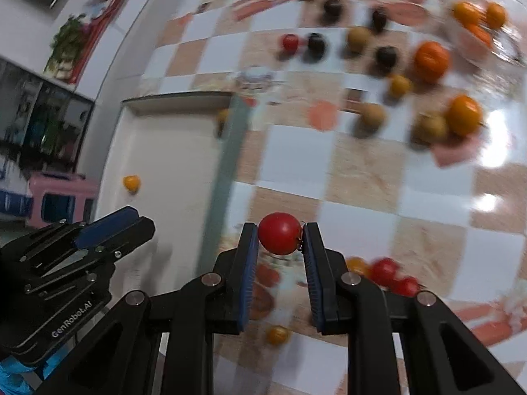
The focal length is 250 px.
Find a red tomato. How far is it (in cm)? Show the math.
Position in the image: (279, 229)
Opposite edges: (279, 212), (279, 254)
Size in the image = 254 - 212 = 42 px
Physical size ≈ 2.2 cm
Depth = focal length × physical size / size in the image = 250 × 2.2 / 42 = 13.1 cm
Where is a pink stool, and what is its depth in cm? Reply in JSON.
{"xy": [62, 196], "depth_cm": 107.8}
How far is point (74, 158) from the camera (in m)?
1.340
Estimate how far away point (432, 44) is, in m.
0.175
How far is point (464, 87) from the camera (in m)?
0.187
